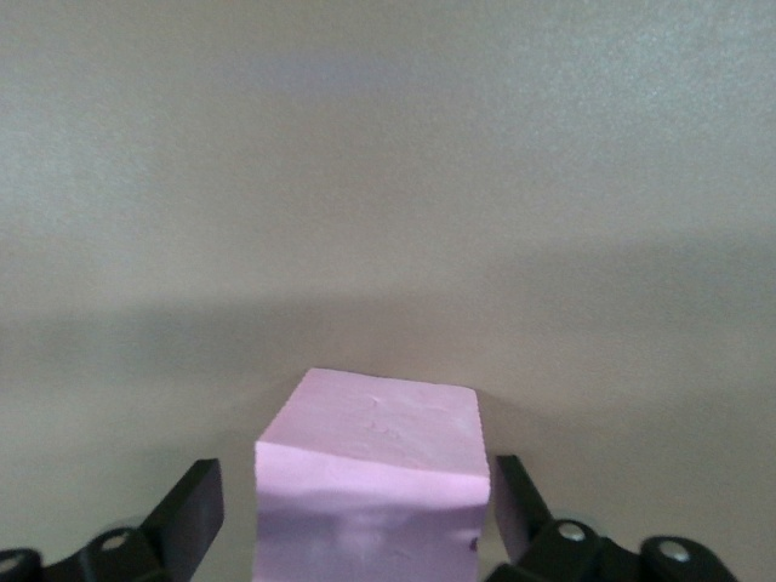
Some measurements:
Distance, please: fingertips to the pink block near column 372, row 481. About 4.5 cm from the pink block near column 372, row 481.
